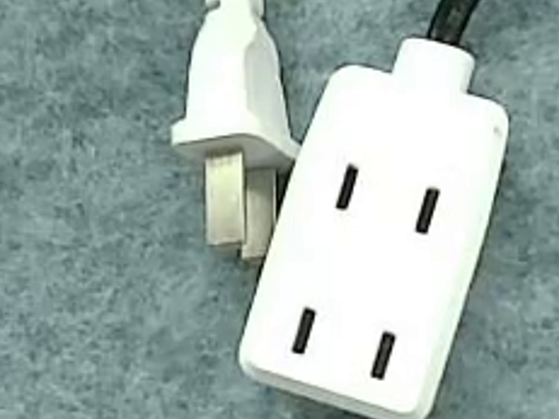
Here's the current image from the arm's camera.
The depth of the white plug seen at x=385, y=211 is 15.6 cm.
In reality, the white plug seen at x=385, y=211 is 2.9 cm wide.
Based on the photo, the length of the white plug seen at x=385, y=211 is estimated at 5.6 cm.
